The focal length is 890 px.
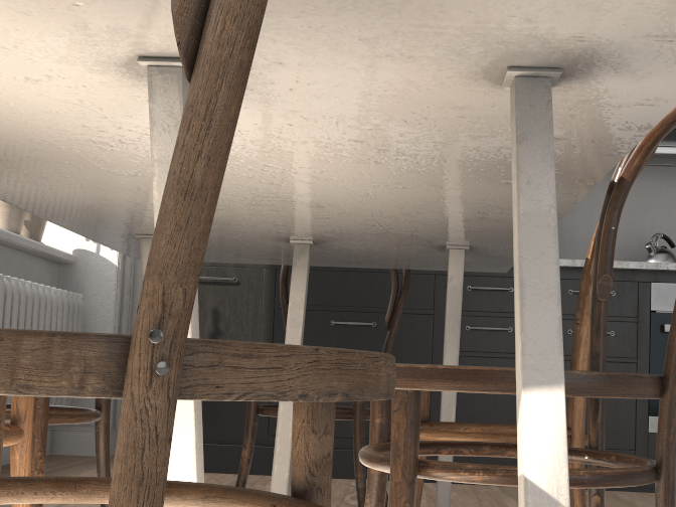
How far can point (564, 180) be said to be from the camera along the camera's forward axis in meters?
1.39

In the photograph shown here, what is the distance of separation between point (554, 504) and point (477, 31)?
0.42 metres

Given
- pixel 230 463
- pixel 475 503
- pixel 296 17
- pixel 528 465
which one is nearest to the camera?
pixel 528 465

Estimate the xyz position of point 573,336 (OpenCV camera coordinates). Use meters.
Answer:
(0.50, 0.18, 1.88)

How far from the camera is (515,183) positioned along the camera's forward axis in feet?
2.82

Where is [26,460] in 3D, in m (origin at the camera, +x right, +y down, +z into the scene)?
(-0.48, 0.32, 1.36)

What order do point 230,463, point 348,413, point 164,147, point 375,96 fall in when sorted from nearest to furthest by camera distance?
point 164,147
point 375,96
point 348,413
point 230,463

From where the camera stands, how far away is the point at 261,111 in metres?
1.10

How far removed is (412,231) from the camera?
194 cm

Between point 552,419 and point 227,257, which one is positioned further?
point 227,257

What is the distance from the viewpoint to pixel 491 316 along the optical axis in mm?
3709

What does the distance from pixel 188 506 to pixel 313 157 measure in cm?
69

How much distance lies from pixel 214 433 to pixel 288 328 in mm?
1822

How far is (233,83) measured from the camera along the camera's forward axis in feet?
1.29

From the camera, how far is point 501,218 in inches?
68.4

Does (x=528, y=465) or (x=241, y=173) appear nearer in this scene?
(x=528, y=465)

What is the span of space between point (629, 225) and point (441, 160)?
3283 mm

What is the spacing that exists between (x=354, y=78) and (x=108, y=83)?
28 cm

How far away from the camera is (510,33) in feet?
2.69

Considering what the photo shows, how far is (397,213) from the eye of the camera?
1.74m

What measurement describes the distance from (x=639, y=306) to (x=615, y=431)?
0.53 metres

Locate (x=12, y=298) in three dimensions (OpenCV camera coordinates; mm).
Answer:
(-1237, 172, 3438)
